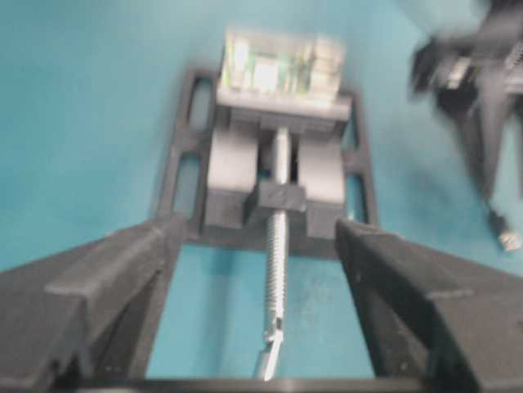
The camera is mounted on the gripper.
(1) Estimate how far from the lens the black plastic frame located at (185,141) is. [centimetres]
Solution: 39.0
